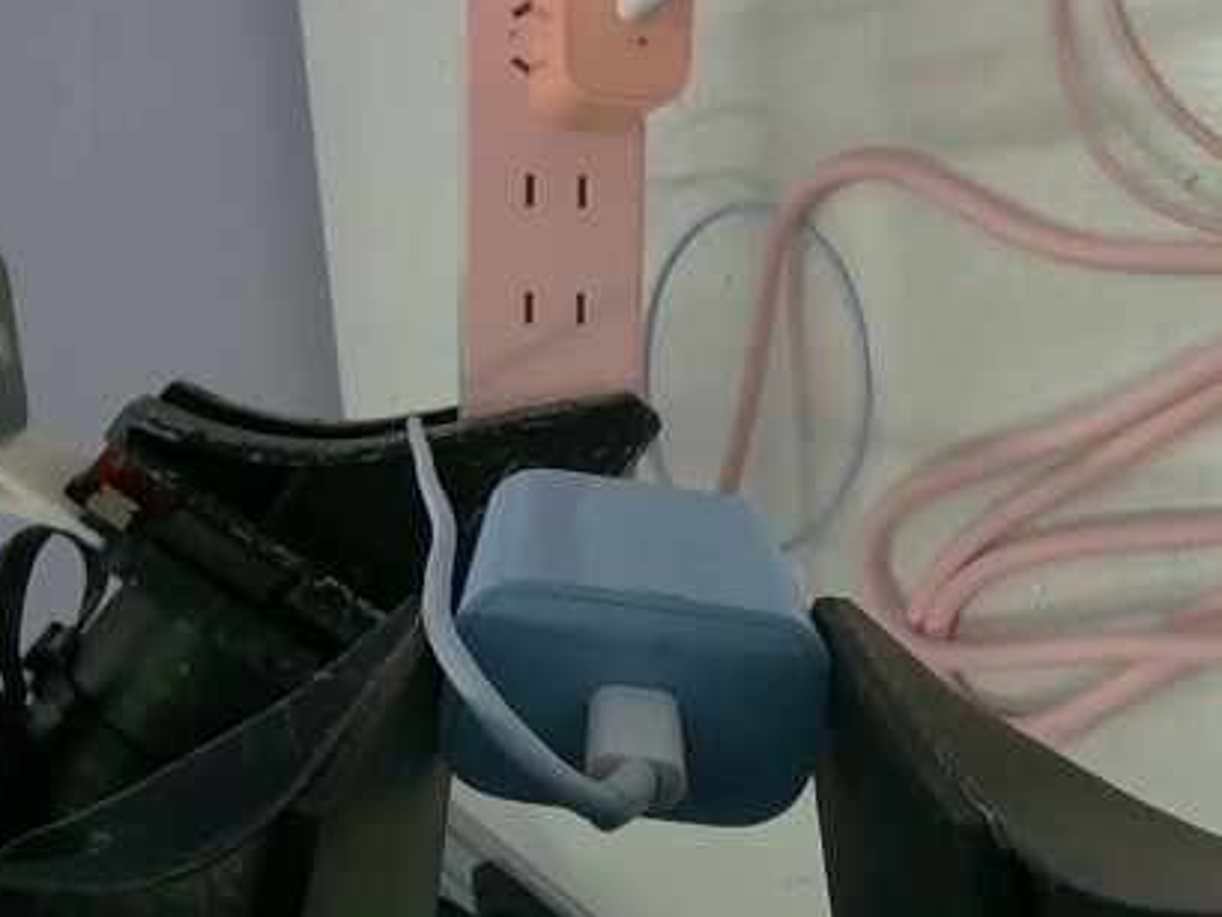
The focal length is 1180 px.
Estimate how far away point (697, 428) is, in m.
0.41
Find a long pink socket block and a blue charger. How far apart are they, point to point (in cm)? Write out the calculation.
Long pink socket block: at (554, 195), depth: about 27.1 cm
Blue charger: at (608, 583), depth: about 12.9 cm
Difference across the image: about 7.9 cm
Depth difference = 27.1 - 12.9 = 14.2 cm
Distance = sqrt(difference across the image^2 + depth difference^2) = sqrt(7.9^2 + 14.2^2) = 16.2 cm
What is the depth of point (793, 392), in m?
0.37
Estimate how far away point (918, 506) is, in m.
0.33
